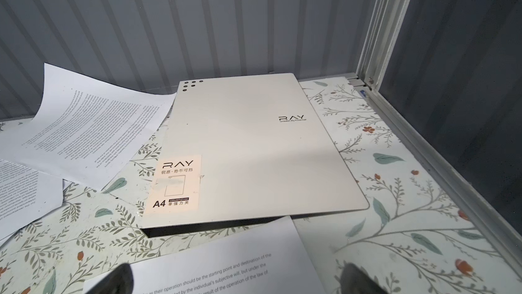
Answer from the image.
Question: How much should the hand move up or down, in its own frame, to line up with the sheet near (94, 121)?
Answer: down by 3.6 cm

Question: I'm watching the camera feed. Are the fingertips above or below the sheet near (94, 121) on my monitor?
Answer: below

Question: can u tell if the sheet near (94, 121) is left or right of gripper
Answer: left

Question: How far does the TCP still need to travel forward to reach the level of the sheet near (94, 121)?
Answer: 32.4 cm

